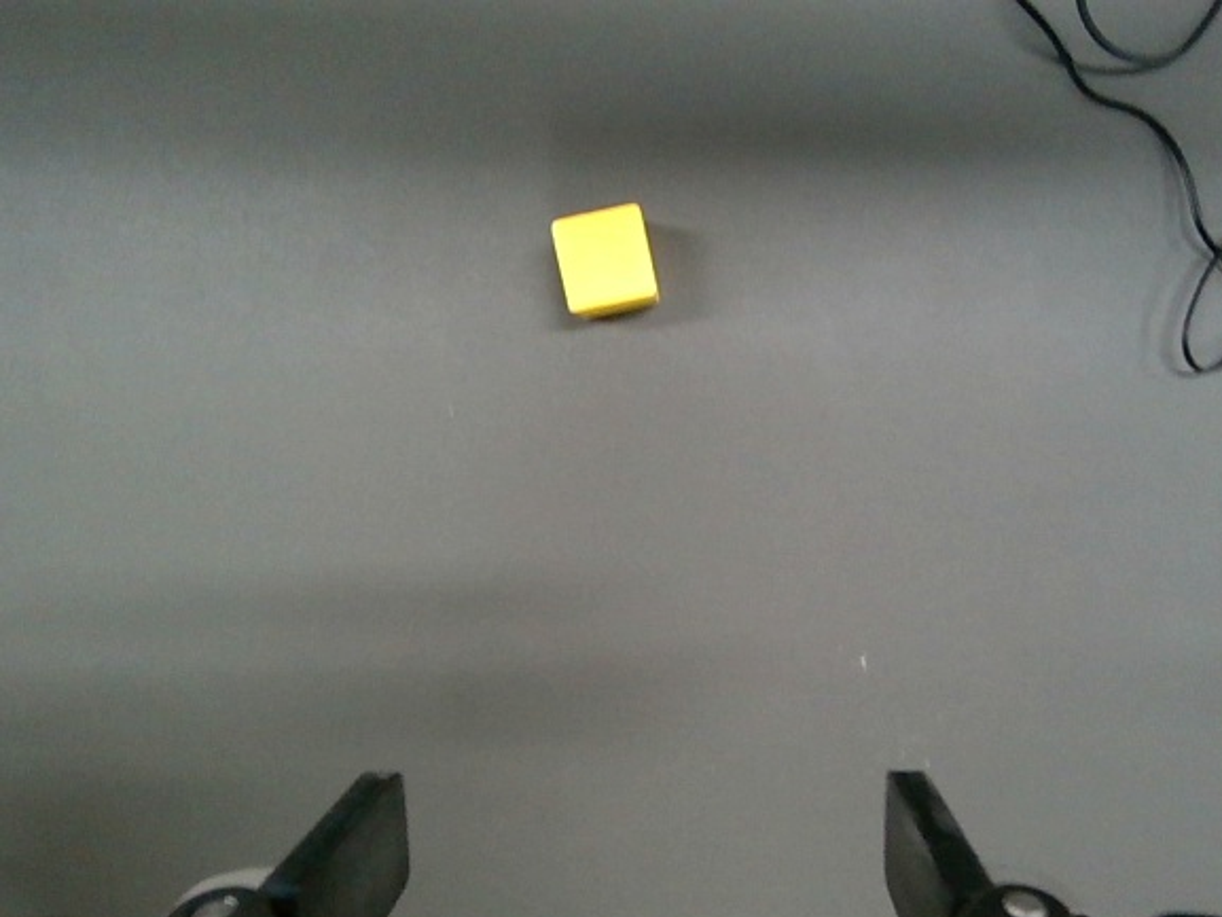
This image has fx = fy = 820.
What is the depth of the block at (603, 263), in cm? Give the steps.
Physical size ≈ 5.4 cm
Edge pixels: (557, 273), (652, 253)
Size in the image = √((652 − 557)² + (273 − 253)²) = 97 px
Depth = focal length × physical size ÷ size in the image = 820 × 5.4 ÷ 97 = 45.6 cm
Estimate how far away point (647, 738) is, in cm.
54.7
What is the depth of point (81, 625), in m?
0.537
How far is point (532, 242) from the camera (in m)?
0.497
